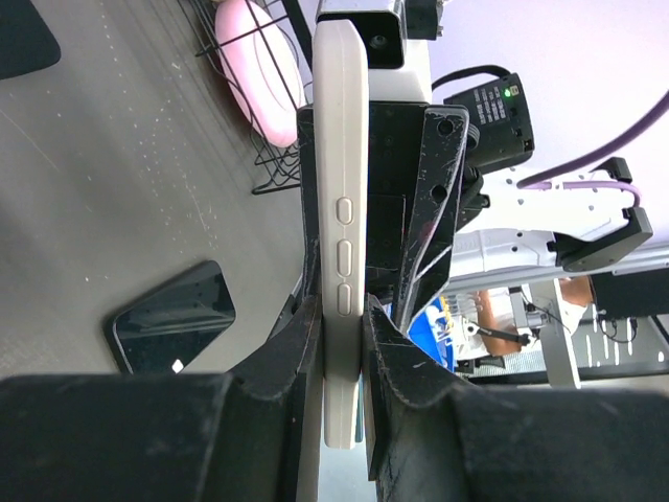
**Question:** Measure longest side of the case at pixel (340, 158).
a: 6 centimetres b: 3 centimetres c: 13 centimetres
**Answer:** c

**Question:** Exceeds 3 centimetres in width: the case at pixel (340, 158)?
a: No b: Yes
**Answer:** a

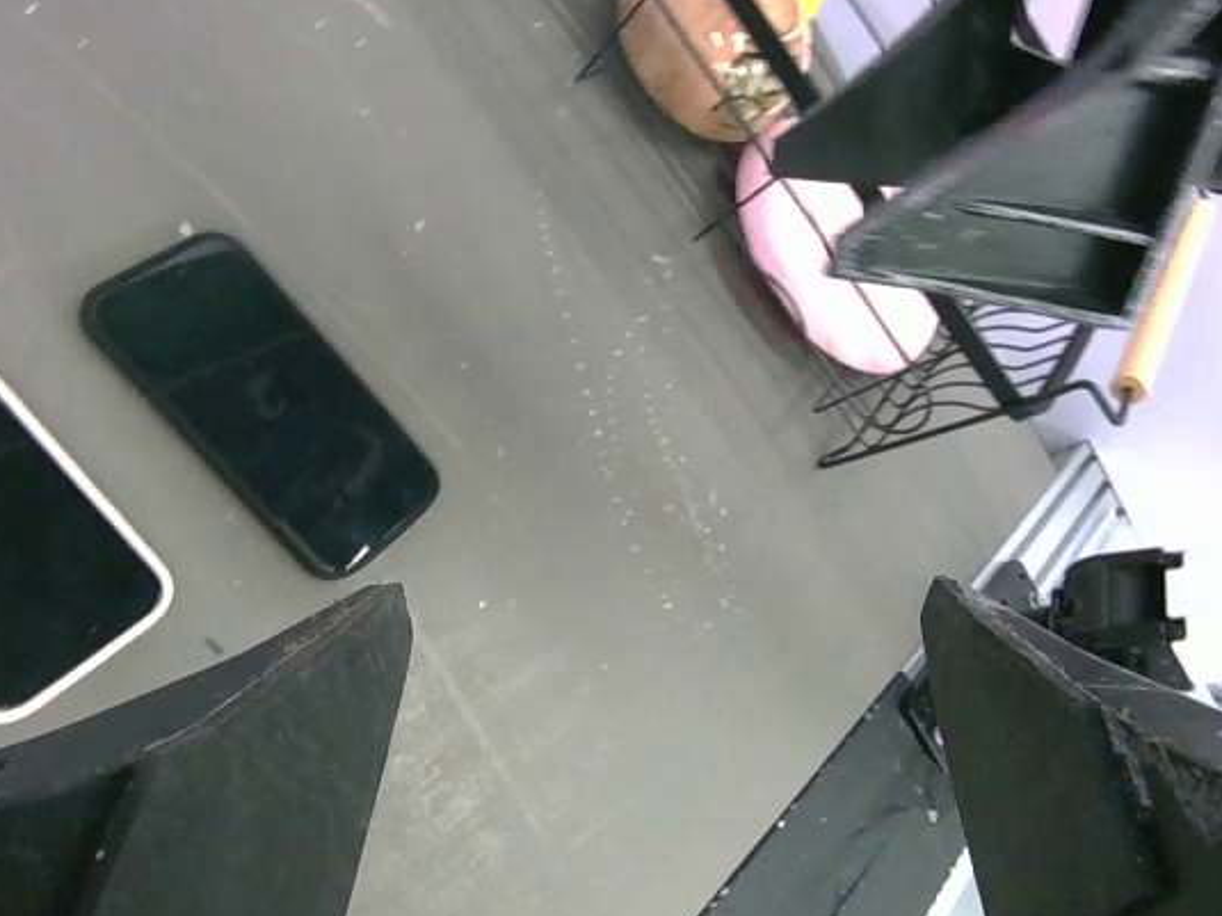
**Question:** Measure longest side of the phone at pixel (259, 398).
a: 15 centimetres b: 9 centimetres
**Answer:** a

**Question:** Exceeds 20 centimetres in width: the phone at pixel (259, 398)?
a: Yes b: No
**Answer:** b

